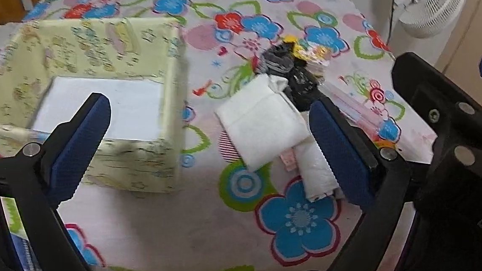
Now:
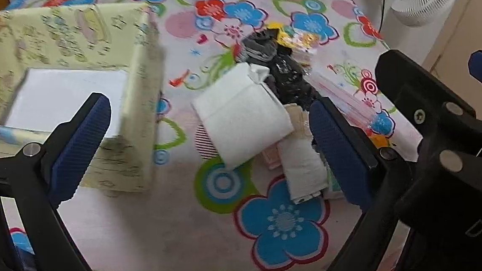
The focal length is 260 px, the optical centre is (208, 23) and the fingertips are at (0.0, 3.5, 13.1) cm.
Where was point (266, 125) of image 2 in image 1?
[285, 131]
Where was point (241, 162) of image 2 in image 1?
[261, 165]
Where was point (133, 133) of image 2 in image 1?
[171, 138]
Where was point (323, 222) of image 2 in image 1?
[335, 219]
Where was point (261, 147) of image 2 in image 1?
[279, 151]
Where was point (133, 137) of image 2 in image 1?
[172, 141]
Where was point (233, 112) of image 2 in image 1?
[254, 119]
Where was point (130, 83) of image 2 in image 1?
[167, 94]
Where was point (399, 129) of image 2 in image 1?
[404, 135]
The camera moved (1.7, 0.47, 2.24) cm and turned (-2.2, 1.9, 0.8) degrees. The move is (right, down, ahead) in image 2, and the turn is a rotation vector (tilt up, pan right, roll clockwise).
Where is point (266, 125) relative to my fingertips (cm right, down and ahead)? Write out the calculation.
Match in image 1: (285, 131)
Lens distortion: too large to triangulate
Estimated depth ≈ 21.2 cm
Right of the camera ≈ 5.1 cm
Down from the camera ≈ 8.9 cm
Offset = (right, down, depth) - fingertips = (5.1, 8.9, 21.2) - (0.0, 3.5, 13.1) = (5.1, 5.4, 8.1) cm
Would the fingertips close on that exact spot? no
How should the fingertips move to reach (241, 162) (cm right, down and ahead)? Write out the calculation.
Match in image 1: (261, 165)
Lens distortion: too large to triangulate
Estimated depth ≈ 20.7 cm
Right of the camera ≈ 2.9 cm
Down from the camera ≈ 12.4 cm
Offset = (right, down, depth) - fingertips = (2.9, 12.4, 20.7) - (0.0, 3.5, 13.1) = (2.9, 8.9, 7.6) cm
Would the fingertips close on that exact spot? no
